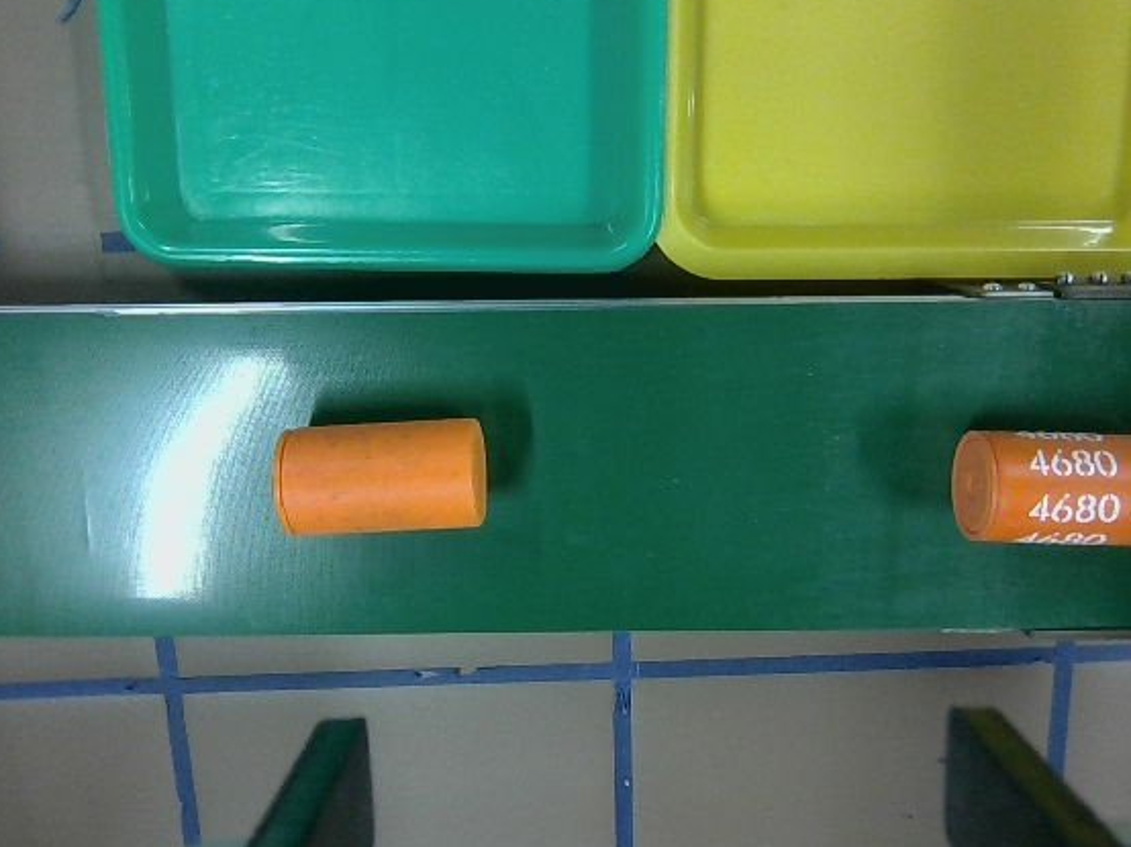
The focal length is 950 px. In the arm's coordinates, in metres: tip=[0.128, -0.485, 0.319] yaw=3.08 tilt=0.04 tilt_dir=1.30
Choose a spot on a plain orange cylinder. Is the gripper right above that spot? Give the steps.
Plain orange cylinder: at (403, 474)
Going straight down, the gripper lands at: (615, 438)
Error right in the image: about -0.088 m
Error up in the image: about -0.007 m
Image right, in the arm's axes = (cos(yaw), sin(yaw)) = (cos(3.08), sin(3.08)) = (-0.998, 0.062)
Image up, in the arm's axes = (-sin(yaw), cos(yaw)) = (-0.062, -0.998)
Move = error right * image right + error up * image up = -0.088 * (-0.998, 0.062) + (-0.007) * (-0.062, -0.998) = (0.088, 0.002) m
Target = tip + move = (0.128, -0.485) + (0.088, 0.002) = (0.216, -0.483) m
Distance to move = sqrt(0.088^2 + 0.002^2) = 0.088 m
Lined up (within 0.02 m)? 0.088 >= 0.02, so no
